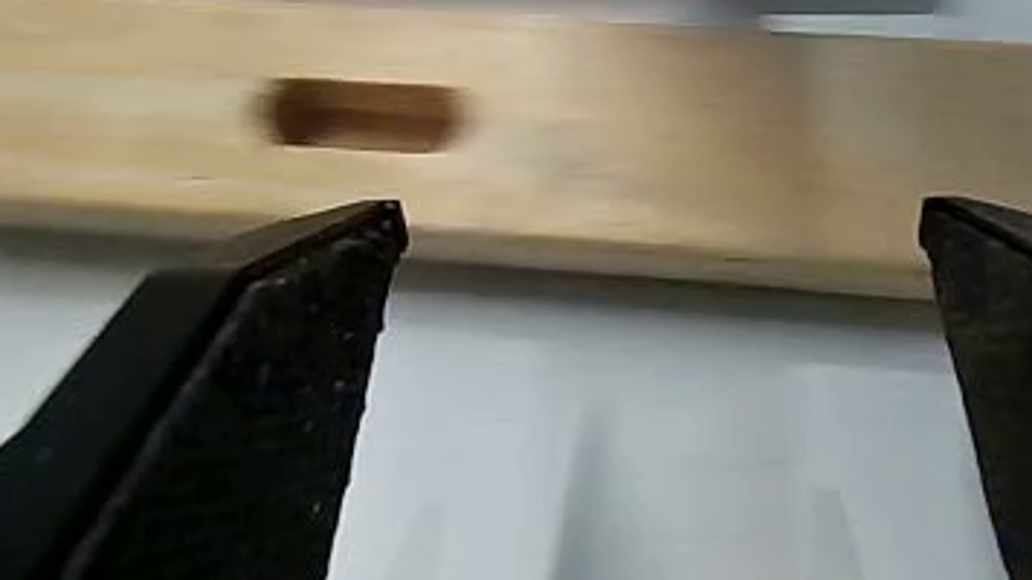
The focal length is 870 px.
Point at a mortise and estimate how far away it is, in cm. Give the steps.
Position in the image: (413, 120)
Edges: (264, 110), (458, 121)
Apparent span = √((458 - 264)² + (121 - 110)²) = 194 px
True span ≈ 3.1 cm
Depth = focal length × true span / apparent span = 870 × 3.1 / 194 = 13.9 cm
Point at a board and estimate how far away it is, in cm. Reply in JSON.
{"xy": [755, 158], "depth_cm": 13.0}
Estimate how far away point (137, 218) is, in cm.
13.8
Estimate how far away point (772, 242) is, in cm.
12.5
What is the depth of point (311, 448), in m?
0.080
